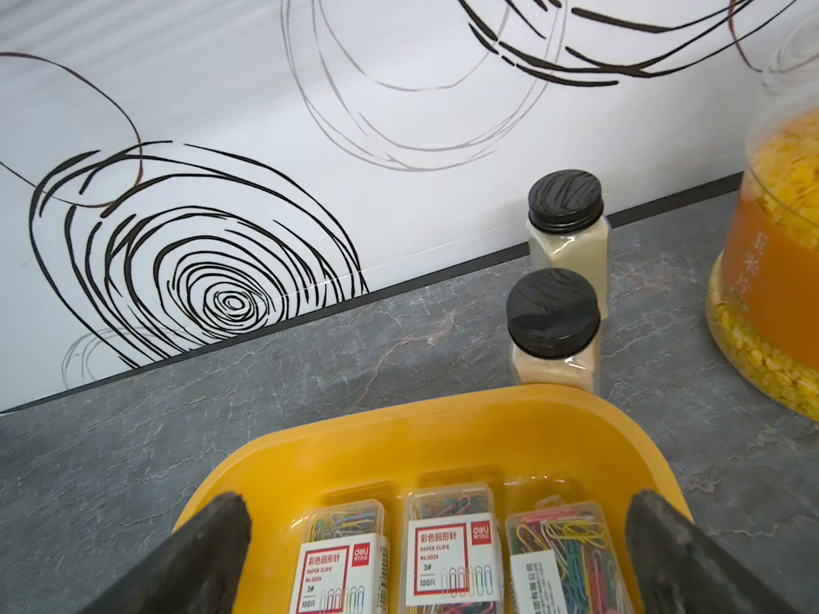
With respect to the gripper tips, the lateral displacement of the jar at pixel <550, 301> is 5 cm right.
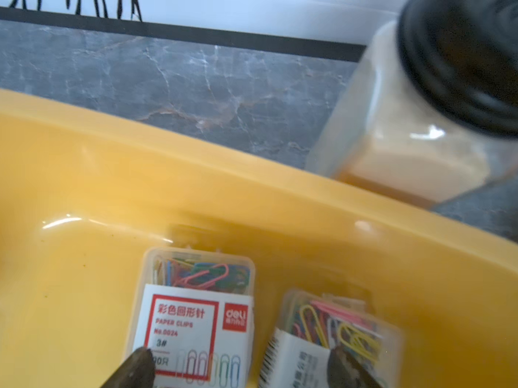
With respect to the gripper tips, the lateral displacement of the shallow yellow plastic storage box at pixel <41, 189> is 9 cm left.
